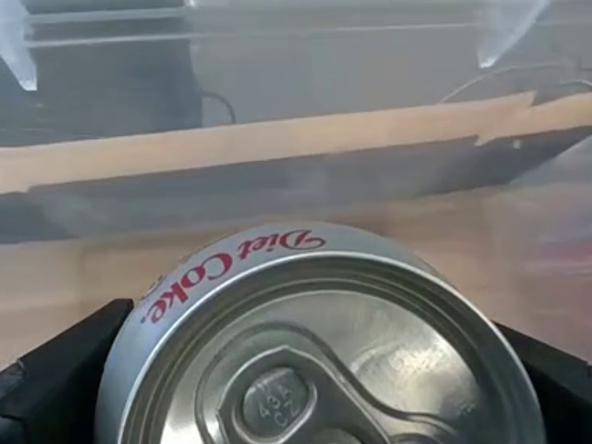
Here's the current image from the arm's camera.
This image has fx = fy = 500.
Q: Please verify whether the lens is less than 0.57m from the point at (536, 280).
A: yep
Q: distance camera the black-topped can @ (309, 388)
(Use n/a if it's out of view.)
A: n/a
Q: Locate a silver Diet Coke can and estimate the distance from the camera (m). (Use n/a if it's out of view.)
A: (323, 369), 0.072m
